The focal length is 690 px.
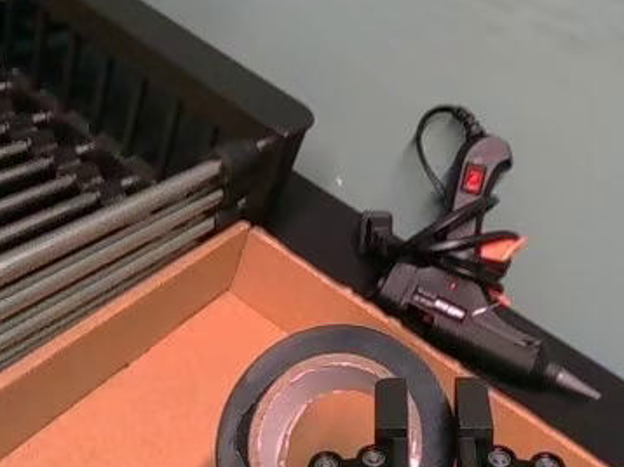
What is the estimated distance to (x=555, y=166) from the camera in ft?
1.119

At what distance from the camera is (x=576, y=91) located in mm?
320

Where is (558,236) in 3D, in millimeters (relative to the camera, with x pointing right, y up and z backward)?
(132, -2, -355)

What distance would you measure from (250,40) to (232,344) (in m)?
0.199

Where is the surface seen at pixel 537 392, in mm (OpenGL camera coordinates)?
(115, -82, -343)

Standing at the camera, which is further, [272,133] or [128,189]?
[128,189]

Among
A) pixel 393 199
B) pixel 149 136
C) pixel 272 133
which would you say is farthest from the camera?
pixel 393 199

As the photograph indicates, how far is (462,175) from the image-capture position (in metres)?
0.338

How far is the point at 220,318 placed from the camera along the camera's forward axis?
32.0 cm

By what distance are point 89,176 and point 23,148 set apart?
0.119ft

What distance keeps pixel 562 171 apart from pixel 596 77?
52mm

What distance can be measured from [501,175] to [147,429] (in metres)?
0.200

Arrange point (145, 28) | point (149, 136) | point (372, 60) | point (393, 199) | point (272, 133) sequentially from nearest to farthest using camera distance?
1. point (272, 133)
2. point (145, 28)
3. point (149, 136)
4. point (372, 60)
5. point (393, 199)

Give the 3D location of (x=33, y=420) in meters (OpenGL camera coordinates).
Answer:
(-0.092, -0.063, -0.249)

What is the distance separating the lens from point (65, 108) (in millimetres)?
375

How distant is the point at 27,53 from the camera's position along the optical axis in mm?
387

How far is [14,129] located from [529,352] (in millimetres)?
280

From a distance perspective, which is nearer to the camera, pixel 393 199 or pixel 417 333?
pixel 417 333

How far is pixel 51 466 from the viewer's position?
24.8cm

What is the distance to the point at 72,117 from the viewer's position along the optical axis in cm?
37.5

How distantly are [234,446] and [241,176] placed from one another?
0.134 meters

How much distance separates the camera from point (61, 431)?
259mm
